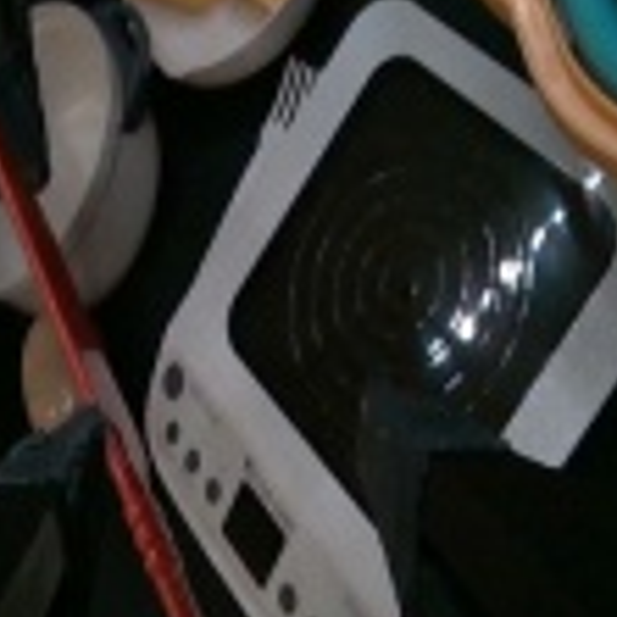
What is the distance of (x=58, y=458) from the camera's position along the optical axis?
114mm

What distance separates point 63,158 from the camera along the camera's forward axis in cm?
44.3

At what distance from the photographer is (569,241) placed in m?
0.30

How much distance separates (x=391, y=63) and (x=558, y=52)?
0.443ft

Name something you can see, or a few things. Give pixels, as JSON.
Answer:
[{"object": "knife", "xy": [125, 469]}]

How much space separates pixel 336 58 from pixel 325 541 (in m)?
0.15

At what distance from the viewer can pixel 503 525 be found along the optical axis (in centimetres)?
9.9

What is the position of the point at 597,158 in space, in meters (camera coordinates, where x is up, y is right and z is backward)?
(0.026, 0.067, -0.216)

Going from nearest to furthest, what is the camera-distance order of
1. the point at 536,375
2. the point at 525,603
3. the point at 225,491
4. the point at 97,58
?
the point at 525,603 < the point at 536,375 < the point at 225,491 < the point at 97,58

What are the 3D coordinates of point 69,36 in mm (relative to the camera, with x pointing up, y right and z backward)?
(100, -117, -417)

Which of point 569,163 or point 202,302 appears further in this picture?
point 202,302

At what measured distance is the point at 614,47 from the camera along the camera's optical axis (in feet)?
0.69

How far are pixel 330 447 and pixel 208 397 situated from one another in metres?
0.06

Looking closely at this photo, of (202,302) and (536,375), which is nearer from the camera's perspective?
(536,375)

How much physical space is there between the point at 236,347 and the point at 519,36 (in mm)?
163

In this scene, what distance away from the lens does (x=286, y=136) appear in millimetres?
366

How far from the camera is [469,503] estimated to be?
107mm

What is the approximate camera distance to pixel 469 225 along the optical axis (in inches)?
12.60
